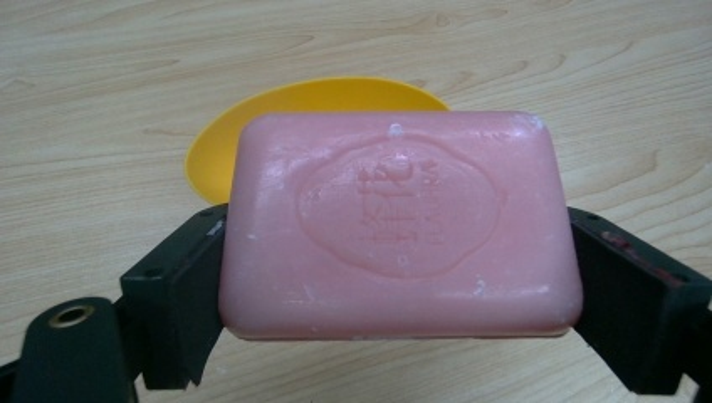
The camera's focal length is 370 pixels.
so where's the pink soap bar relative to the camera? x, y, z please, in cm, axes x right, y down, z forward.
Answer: (0.9, 0.7, 7.6)
